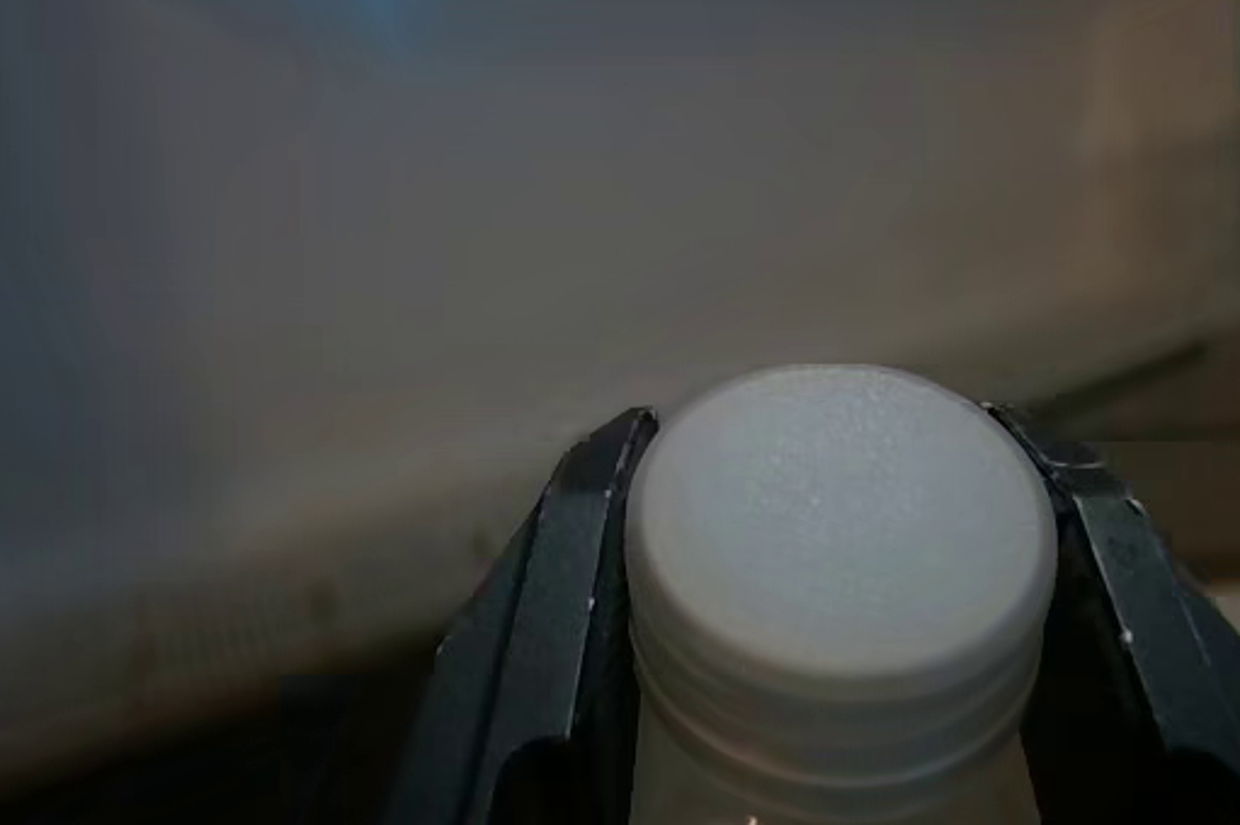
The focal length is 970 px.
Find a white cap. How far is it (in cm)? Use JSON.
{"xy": [840, 522], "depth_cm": 7.7}
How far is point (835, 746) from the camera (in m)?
0.07
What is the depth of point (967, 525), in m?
0.08
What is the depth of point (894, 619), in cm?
7.1
